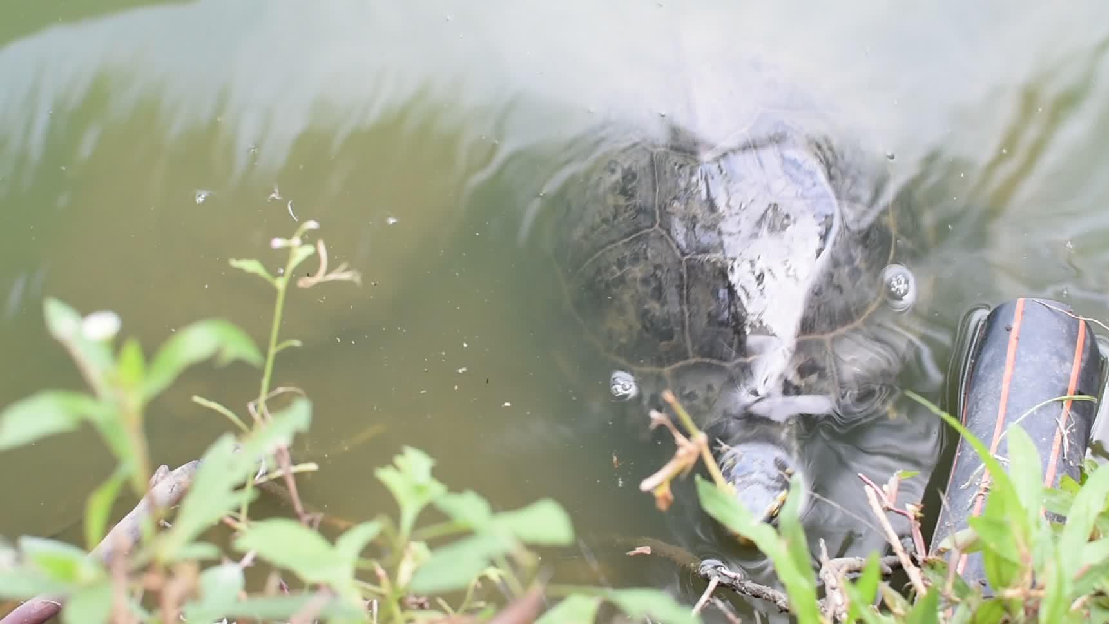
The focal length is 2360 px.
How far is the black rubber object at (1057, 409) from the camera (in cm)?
205.5
